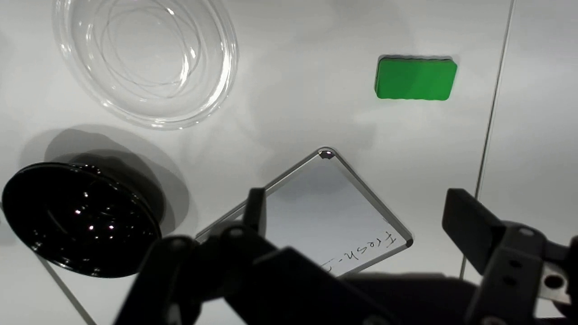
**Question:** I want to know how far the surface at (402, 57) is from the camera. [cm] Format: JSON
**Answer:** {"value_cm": 48.3}

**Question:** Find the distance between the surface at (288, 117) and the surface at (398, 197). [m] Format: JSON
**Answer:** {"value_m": 0.262}

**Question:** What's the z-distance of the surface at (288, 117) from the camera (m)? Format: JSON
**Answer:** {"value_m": 0.543}

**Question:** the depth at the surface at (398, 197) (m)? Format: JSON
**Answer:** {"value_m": 0.625}

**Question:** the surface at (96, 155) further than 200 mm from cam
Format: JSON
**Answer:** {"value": true}

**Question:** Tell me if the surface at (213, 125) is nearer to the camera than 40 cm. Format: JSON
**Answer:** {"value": false}

